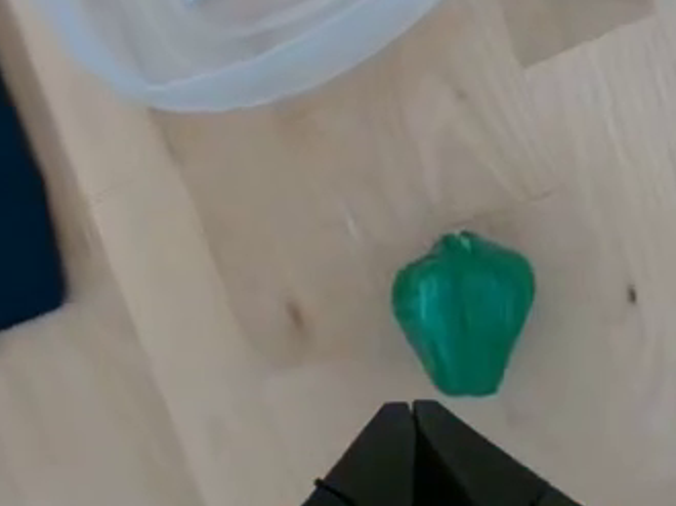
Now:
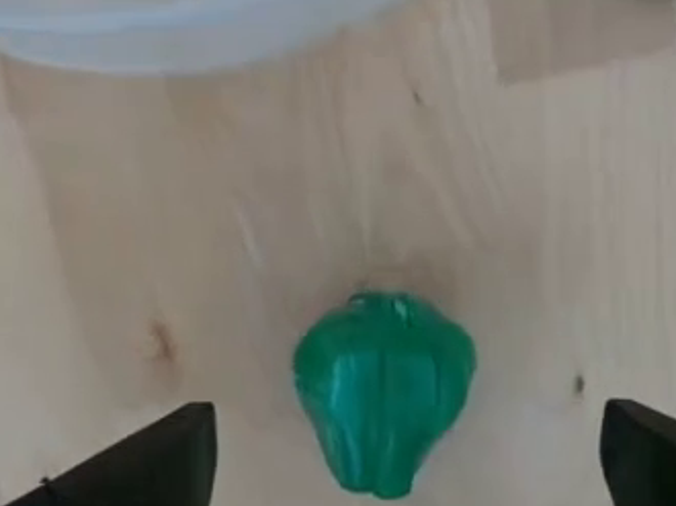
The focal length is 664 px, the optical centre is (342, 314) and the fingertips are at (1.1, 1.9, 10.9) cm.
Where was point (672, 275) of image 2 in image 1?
out of view
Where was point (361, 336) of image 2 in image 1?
[438, 266]
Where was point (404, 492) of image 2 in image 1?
[494, 390]
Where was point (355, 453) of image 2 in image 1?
[448, 361]
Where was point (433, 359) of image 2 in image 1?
[495, 274]
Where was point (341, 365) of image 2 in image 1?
[424, 286]
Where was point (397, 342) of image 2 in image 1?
[465, 266]
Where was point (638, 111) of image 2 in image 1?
[634, 65]
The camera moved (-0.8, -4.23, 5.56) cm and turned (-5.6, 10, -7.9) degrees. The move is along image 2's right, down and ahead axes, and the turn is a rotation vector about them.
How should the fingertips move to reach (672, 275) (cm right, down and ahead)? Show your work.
Match in image 1: out of view, so can't triangulate
Depth ≈ 19.7 cm
Right of the camera = (x − centre x) × depth ÷ focal length = (672 − 342) × 19.7 ÷ 664 = 9.8 cm
Down from the camera = (y − centre y) × depth ÷ focal length = (275 − 314) × 19.7 ÷ 664 = -1.2 cm
From the fingertips = (right, down, depth) − fingertips = (9.8, -1.2, 19.7) − (1.1, 1.9, 10.9) = (8.7, -3.1, 8.8) cm
If I closed now, would that point be between the fingertips? no
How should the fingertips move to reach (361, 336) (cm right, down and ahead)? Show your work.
Match in image 1: (438, 266)
Lens distortion: small
Without the rotation = (438, 266) rotated by (5.6, -10, 7.9) degrees = (332, 207)
Disparity in y = 207 − 336 = -129 px
Pixels from centre = 207 − 314 = -107 px
Depth = (focal length × move down − pixels from centre × move ahead) ÷ disparity = (664 × (-4.23) − (-107) × 5.56) ÷ (-129) = (-2808.72 − (-594.92)) ÷ (-129) = -2213.8 ÷ (-129) = 17.2 cm
Right of the camera = (x − centre x) × depth ÷ focal length = (361 − 342) × 17.2 ÷ 664 = 0.5 cm
Down from the camera = (y − centre y) × depth ÷ focal length = (336 − 314) × 17.2 ÷ 664 = 0.6 cm
From the fingertips = (right, down, depth) − fingertips = (0.5, 0.6, 17.2) − (1.1, 1.9, 10.9) = (-0.6, -1.3, 6.3) cm
If I closed now, would that point be between the fingertips? no
